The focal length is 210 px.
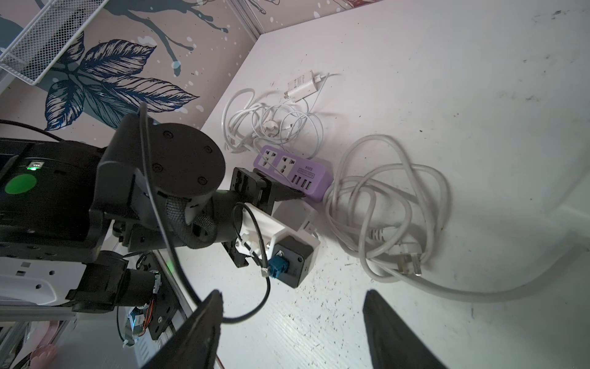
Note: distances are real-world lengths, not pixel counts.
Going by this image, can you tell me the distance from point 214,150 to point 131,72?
62.6cm

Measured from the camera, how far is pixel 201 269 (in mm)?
403

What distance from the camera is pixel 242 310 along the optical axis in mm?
318

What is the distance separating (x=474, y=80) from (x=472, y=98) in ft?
0.10

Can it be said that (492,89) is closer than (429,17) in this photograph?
Yes

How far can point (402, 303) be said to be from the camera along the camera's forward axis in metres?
0.22

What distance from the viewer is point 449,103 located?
0.28 meters

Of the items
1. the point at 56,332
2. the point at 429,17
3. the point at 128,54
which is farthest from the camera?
the point at 56,332

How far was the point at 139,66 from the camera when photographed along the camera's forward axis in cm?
58.4

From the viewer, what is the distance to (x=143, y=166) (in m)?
0.13

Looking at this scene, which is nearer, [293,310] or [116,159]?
[116,159]

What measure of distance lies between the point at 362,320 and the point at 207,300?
213mm

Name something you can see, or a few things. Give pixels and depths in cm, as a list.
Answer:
- purple power strip (293,172): 33.9 cm

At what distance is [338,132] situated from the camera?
0.36 m

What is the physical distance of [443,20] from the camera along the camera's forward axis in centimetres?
34.5

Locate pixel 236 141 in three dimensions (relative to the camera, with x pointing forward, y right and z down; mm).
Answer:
(528, -148, -95)

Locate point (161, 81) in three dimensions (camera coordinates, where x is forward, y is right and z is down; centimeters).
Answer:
(62.8, -40.2, -28.3)

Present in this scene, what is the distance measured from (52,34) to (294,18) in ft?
1.94
